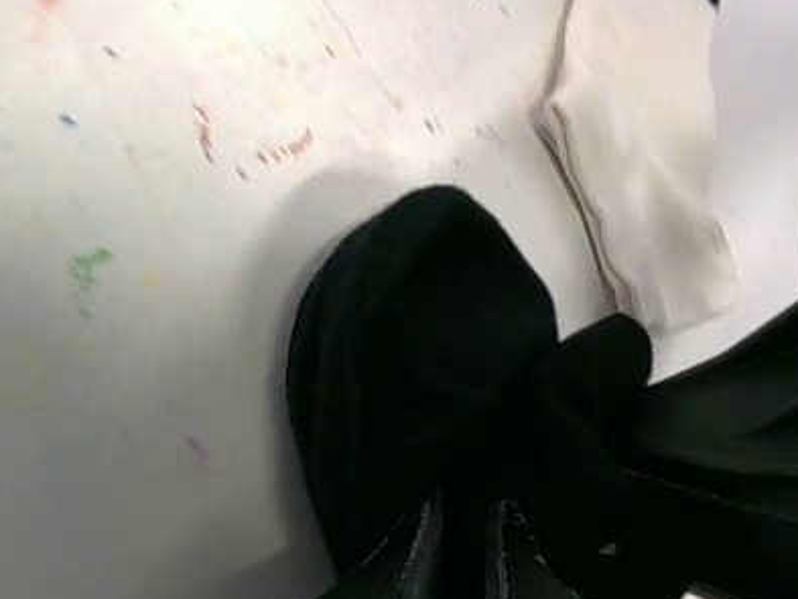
Identify whether the white sock is left or right of the gripper in the image. Reply in plain English.
Answer: Going by the photo, right.
How much approach distance remains between the fingertips and the white sock? Reply in plain English.
Answer: 0.125 m more.
